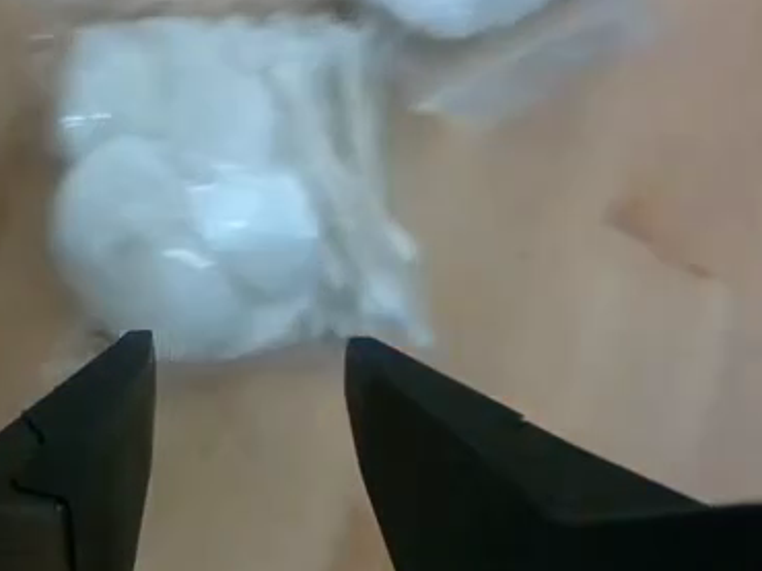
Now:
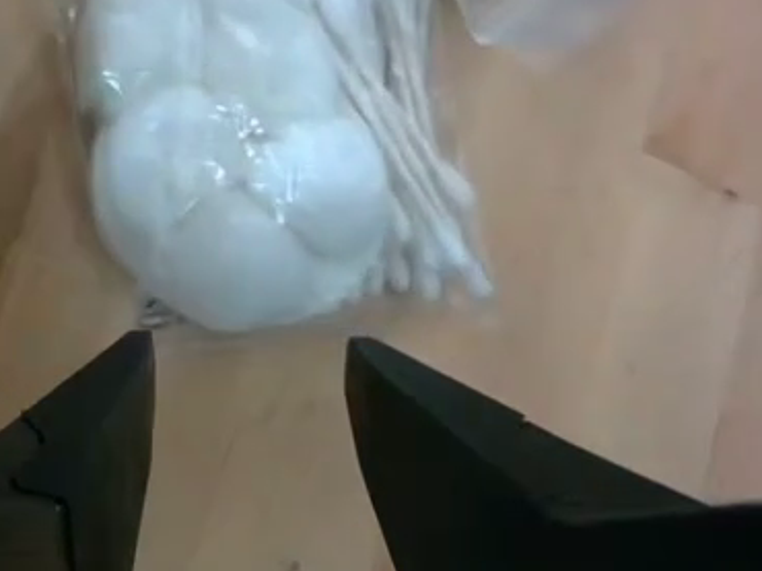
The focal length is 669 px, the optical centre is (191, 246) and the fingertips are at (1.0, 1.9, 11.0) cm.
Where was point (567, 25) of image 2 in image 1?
[514, 97]
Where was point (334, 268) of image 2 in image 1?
[270, 309]
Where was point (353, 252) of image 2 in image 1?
[287, 295]
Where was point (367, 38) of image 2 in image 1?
[315, 103]
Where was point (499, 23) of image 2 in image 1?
[445, 94]
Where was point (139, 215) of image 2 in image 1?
[91, 250]
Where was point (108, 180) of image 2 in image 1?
[64, 217]
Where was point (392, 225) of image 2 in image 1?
[326, 272]
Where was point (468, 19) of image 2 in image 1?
[415, 90]
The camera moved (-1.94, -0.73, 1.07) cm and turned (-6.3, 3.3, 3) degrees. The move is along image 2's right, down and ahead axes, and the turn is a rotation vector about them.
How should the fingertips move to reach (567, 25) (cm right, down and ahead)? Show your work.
Same point in image 1: (514, 97)
Lens distortion: small
Without the rotation = (514, 97) rotated by (6.3, -3.3, -3) degrees = (467, 6)
Shift in x = 467 - 567 = -100 px
Pixels from centre = 467 - 191 = 276 px
Depth = (focal length * move right - pixels from centre * move ahead) / shift = (669 * (-1.94) - 276 * 1.07) / (-100) = (-1297.86 - 295.32) / (-100) = -1593.18 / (-100) = 15.9 cm
Right of the camera = (x - centre x) * depth / focal length = (567 - 191) * 15.9 / 669 = 8.9 cm
Down from the camera = (y - centre y) * depth / focal length = (25 - 246) * 15.9 / 669 = -5.3 cm
From the fingertips = (right, down, depth) - fingertips = (8.9, -5.3, 15.9) - (1.0, 1.9, 11.0) = (7.9, -7.2, 4.9) cm
Between the fingers? no
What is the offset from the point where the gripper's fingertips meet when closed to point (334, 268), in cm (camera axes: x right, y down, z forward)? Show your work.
Same point in image 1: (270, 309)
Lens distortion: small
Without the rotation = (270, 309) rotated by (6.3, -3.3, -3) degrees = (232, 232)
Shift in x = 232 - 334 = -102 px
Pixels from centre = 232 - 191 = 41 px
Depth = (focal length * move right - pixels from centre * move ahead) / shift = (669 * (-1.94) - 41 * 1.07) / (-102) = (-1297.86 - 43.87) / (-102) = -1341.73 / (-102) = 13.2 cm
Right of the camera = (x - centre x) * depth / focal length = (334 - 191) * 13.2 / 669 = 2.8 cm
Down from the camera = (y - centre y) * depth / focal length = (268 - 246) * 13.2 / 669 = 0.4 cm
From the fingertips = (right, down, depth) - fingertips = (2.8, 0.4, 13.2) - (1.0, 1.9, 11.0) = (1.8, -1.5, 2.2) cm
Between the fingers? no
